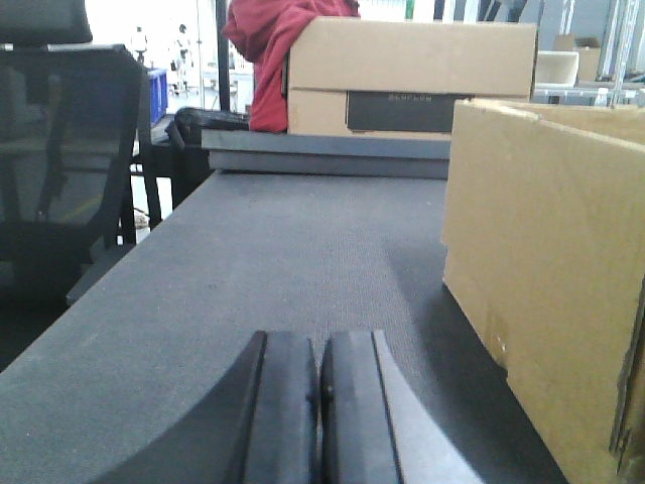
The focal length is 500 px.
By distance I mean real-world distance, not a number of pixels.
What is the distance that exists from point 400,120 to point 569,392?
2.332ft

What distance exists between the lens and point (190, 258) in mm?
593

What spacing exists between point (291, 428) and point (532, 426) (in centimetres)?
32.3

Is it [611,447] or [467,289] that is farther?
[467,289]

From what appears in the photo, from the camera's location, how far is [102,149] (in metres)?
1.024

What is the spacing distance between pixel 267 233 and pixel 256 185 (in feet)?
0.814

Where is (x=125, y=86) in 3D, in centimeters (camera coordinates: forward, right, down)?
(102.4, -38.0, -27.5)

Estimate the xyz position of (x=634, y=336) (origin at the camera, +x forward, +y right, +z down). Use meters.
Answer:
(0.221, 0.142, 0.051)

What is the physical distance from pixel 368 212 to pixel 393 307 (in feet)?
0.991

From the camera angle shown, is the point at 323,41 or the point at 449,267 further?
the point at 323,41

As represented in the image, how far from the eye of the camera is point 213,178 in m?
0.948

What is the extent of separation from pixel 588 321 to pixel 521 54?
0.781 meters

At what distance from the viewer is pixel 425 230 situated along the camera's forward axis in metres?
0.700

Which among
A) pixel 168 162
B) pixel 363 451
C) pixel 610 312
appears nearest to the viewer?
pixel 363 451

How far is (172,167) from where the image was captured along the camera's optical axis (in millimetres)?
1316

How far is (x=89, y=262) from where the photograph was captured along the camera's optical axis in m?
1.033

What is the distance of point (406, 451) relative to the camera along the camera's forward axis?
0.224 feet

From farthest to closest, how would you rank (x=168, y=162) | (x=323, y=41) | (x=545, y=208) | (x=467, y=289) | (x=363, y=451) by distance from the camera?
(x=168, y=162)
(x=323, y=41)
(x=467, y=289)
(x=545, y=208)
(x=363, y=451)

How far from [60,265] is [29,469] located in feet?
2.665

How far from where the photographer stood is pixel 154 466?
0.065 meters

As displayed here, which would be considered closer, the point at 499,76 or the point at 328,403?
the point at 328,403

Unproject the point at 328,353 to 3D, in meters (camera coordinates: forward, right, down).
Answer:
(0.095, 0.003, 0.025)

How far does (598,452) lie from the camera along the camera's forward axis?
25.7 cm
